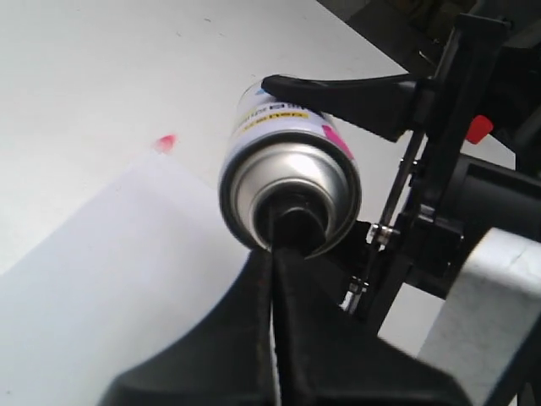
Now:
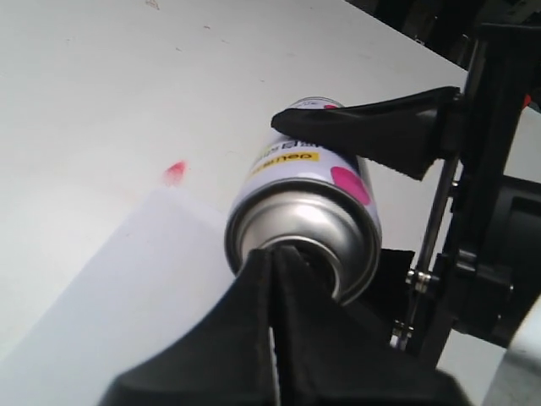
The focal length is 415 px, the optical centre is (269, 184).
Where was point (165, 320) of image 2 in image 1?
[146, 267]
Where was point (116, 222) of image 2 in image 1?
[108, 177]
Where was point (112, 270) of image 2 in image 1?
[101, 217]
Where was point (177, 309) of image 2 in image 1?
[158, 259]
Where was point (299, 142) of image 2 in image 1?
[286, 105]
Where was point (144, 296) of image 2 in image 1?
[128, 243]
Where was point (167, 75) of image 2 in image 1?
[166, 57]
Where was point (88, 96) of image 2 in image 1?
[91, 64]
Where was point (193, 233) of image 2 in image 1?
[177, 197]
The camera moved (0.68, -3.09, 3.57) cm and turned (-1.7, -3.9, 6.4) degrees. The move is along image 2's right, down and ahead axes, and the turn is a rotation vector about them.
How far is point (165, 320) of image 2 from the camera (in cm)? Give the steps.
In image 1: (146, 267)
Lens distortion: small
Without the rotation = (146, 267) rotated by (1.7, 3.9, -6.4) degrees = (186, 264)
Parallax in y = 264 - 320 = -56 px
Pixels from centre = 264 - 184 = 80 px
Depth = (focal length · move down - pixels from centre · move ahead) / parallax = (415 · (-3.09) - 80 · 3.57) / (-56) = (-1282.35 - 285.6) / (-56) = -1567.95 / (-56) = 28.0 cm
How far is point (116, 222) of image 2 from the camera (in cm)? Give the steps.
In image 1: (108, 177)
Lens distortion: small
Without the rotation = (108, 177) rotated by (1.7, 3.9, -6.4) degrees = (139, 181)
Parallax in y = 181 - 222 = -41 px
Pixels from centre = 181 - 184 = -3 px
Depth = (focal length · move down - pixels from centre · move ahead) / parallax = (415 · (-3.09) - (-3) · 3.57) / (-41) = (-1282.35 - (-10.71)) / (-41) = -1271.64 / (-41) = 31.0 cm
